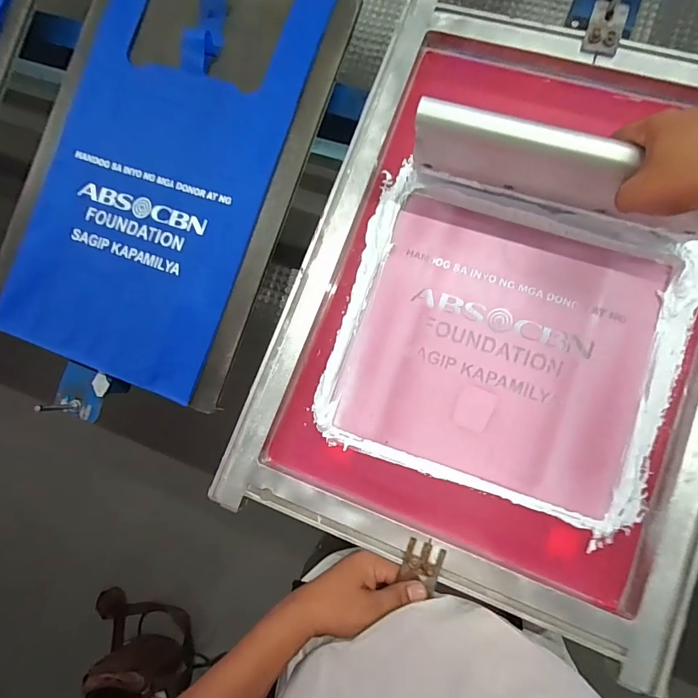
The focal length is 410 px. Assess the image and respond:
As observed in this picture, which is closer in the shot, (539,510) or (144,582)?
(539,510)

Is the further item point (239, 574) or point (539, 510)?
point (239, 574)

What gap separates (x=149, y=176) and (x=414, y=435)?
0.506 meters

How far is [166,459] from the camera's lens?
1677 mm

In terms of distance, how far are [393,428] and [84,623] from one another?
1710mm

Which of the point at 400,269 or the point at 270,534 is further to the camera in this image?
the point at 270,534

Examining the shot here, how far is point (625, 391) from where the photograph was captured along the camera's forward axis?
0.454 meters

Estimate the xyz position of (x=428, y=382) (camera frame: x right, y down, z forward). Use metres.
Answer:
(0.092, 0.038, 0.477)

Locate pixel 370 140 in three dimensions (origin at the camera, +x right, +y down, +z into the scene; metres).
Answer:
(0.026, -0.251, 0.500)

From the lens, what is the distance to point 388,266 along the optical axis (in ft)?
1.638

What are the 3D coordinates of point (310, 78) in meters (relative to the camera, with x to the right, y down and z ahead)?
(-0.051, -0.362, 0.555)

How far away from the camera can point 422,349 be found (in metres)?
0.481

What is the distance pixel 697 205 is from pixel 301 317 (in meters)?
0.358

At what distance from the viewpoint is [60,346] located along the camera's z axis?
1.860ft

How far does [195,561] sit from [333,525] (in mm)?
1611

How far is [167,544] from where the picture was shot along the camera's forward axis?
167.8 centimetres

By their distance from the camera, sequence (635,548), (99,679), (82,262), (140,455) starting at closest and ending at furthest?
(635,548) → (82,262) → (99,679) → (140,455)

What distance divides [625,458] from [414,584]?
0.261m

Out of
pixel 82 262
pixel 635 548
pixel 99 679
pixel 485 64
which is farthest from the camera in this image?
pixel 99 679

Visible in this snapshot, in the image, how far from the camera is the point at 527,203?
48.5cm

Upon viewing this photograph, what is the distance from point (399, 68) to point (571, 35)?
0.198 m

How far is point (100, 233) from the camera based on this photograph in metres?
0.588

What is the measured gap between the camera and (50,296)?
1.933 ft
